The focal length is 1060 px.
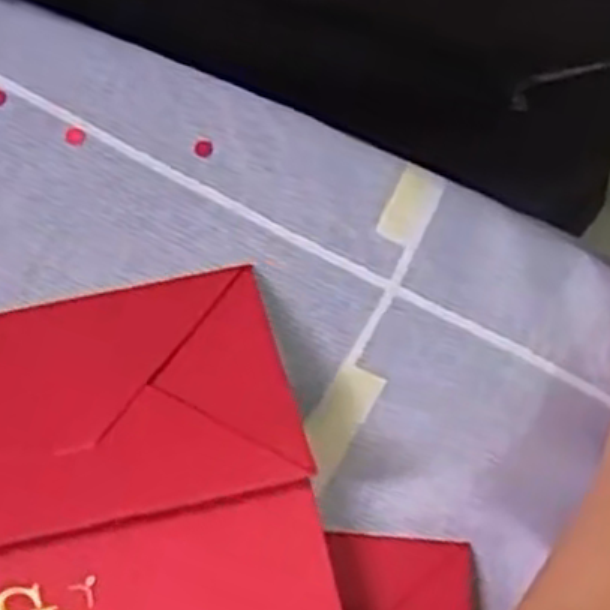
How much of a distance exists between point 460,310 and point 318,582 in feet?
0.282

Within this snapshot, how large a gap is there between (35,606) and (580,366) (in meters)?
0.157

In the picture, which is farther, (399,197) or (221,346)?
(399,197)

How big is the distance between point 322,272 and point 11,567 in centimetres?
11.4

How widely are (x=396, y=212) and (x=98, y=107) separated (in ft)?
0.291

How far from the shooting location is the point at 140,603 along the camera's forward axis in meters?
0.252

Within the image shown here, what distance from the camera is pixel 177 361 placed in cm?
26.8

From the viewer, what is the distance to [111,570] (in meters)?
0.254

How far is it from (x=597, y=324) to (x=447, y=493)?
6.3cm

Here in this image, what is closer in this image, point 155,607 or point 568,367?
point 155,607

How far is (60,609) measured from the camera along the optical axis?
25.0 cm

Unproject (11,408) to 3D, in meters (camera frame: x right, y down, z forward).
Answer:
(-0.075, 0.026, 0.264)

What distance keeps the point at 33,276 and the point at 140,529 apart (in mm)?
76

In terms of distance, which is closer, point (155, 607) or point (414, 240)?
point (155, 607)

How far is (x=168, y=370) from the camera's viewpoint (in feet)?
0.873

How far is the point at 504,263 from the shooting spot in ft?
0.991

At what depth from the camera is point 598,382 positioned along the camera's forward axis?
295 millimetres

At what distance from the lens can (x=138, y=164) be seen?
0.963ft

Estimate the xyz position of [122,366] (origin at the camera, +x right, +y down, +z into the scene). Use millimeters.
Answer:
(-47, 16, 267)

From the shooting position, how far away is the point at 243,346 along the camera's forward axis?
0.272 m

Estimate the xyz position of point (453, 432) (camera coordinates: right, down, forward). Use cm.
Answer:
(3.9, 3.4, 28.7)
